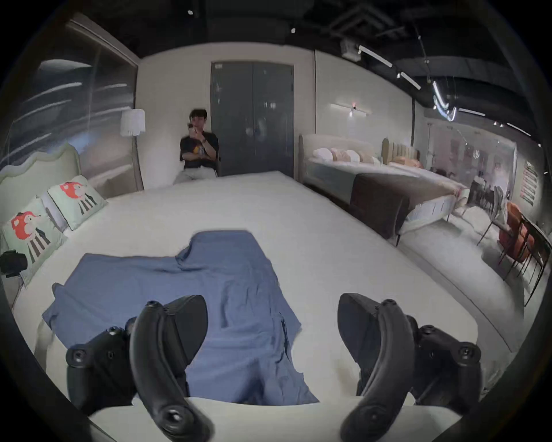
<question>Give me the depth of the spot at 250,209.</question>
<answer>61.5cm.</answer>
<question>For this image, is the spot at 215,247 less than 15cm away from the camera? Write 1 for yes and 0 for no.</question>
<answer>0</answer>
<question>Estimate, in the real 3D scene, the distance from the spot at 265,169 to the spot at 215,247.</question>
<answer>267.6cm.</answer>
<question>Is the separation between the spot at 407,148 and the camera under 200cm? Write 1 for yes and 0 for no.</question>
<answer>0</answer>
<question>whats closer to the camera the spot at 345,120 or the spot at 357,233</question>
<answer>The spot at 357,233.</answer>
